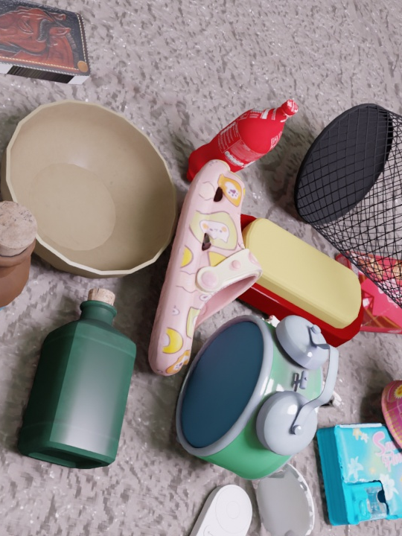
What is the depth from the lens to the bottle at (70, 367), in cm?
51.0
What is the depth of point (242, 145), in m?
0.611
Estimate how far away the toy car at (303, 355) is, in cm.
65.5
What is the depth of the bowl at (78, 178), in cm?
56.6
